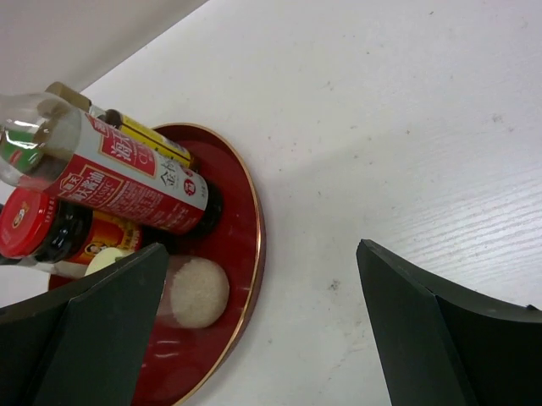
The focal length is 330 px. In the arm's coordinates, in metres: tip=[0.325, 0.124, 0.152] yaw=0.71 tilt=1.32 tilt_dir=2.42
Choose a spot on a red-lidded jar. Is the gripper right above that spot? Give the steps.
Red-lidded jar: pixel (52, 230)
Where the gripper would land: (352, 289)
Gap right in the picture ~ -0.180 m
Gap up in the picture ~ 0.042 m
Picture right, in the arm's axes = (cos(yaw), sin(yaw)) = (cos(0.71), sin(0.71)) = (0.758, 0.652)
Picture up, in the arm's axes = (-sin(yaw), cos(yaw)) = (-0.652, 0.758)
Move = gap right * picture right + gap up * picture up = -0.180 * (0.758, 0.652) + 0.042 * (-0.652, 0.758) = (-0.164, -0.086) m
New position = tip + move = (0.325, 0.124) + (-0.164, -0.086) = (0.161, 0.038) m
Distance to move = sqrt((-0.164)**2 + (-0.086)**2) = 0.185 m
Lined up (within 0.02 m)? 0.185 >= 0.02, so no
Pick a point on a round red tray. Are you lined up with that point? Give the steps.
Round red tray: pixel (181, 359)
Where the gripper would land: (352, 289)
Gap right in the picture ~ -0.162 m
Gap up in the picture ~ -0.049 m
Picture right, in the arm's axes = (cos(yaw), sin(yaw)) = (cos(0.71), sin(0.71)) = (0.758, 0.652)
Picture up, in the arm's axes = (-sin(yaw), cos(yaw)) = (-0.652, 0.758)
Move = gap right * picture right + gap up * picture up = -0.162 * (0.758, 0.652) + (-0.049) * (-0.652, 0.758) = (-0.091, -0.143) m
New position = tip + move = (0.325, 0.124) + (-0.091, -0.143) = (0.234, -0.019) m
Distance to move = sqrt((-0.091)**2 + (-0.143)**2) = 0.169 m
Lined up (within 0.02 m)? 0.169 >= 0.02, so no
